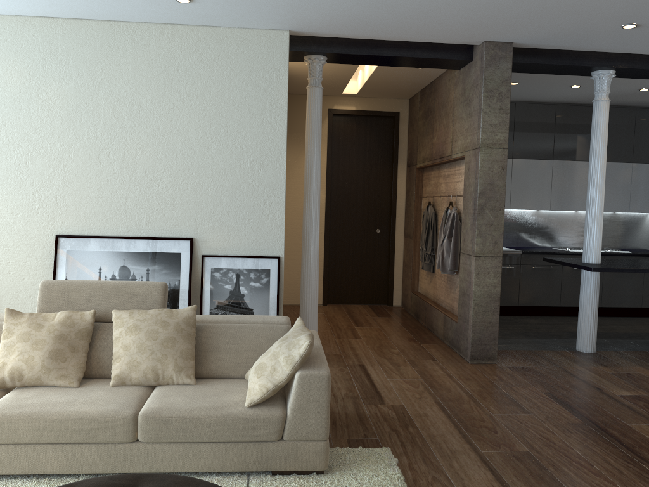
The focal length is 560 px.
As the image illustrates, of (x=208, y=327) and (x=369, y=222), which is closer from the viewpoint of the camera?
(x=208, y=327)

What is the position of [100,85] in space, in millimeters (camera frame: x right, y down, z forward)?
(-1943, -1366, 4874)

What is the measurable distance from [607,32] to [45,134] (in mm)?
4889

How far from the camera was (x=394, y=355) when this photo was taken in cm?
555

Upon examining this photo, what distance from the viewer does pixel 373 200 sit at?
8187 millimetres

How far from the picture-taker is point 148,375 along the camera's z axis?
326cm

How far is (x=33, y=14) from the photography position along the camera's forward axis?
15.5 feet

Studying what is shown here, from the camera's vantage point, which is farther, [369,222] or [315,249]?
[369,222]

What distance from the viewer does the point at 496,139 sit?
5.20m

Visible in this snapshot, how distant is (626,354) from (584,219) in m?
3.19

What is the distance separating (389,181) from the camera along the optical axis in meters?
8.18

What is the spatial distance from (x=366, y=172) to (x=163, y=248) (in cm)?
390

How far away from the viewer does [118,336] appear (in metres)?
3.35

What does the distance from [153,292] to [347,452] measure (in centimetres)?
155

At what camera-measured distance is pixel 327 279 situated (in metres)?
8.12

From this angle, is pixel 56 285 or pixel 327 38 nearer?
pixel 56 285

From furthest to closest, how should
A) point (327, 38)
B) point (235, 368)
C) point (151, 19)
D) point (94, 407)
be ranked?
point (327, 38) > point (151, 19) > point (235, 368) > point (94, 407)

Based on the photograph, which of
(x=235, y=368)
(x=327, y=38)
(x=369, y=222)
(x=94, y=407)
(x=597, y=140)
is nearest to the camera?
(x=94, y=407)

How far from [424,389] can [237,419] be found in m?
2.07

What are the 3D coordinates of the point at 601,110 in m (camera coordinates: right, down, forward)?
(2.81, -1.36, 5.71)

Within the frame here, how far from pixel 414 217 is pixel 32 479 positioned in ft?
18.6

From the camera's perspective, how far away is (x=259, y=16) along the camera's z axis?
15.2 feet

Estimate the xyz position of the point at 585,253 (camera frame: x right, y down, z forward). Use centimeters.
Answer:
(272, 11, 585)
